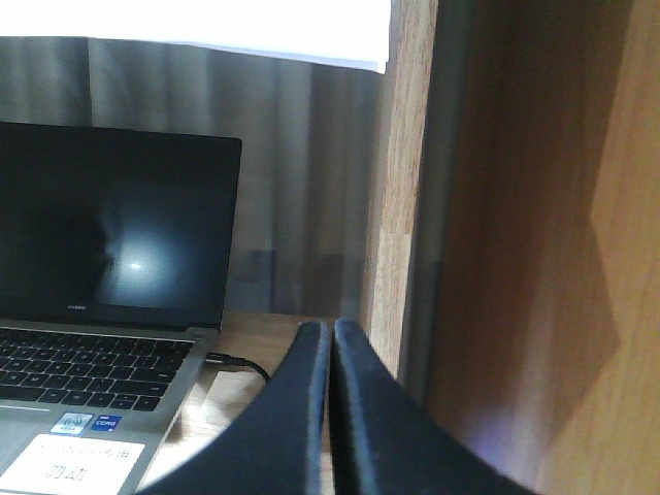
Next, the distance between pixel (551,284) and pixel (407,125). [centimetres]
20.4cm
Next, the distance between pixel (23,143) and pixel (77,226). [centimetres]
11.8cm
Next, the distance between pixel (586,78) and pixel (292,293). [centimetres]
47.6cm
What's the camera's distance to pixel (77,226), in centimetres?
54.7cm
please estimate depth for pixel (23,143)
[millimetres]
570mm
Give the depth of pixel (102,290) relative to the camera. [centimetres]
53.6cm
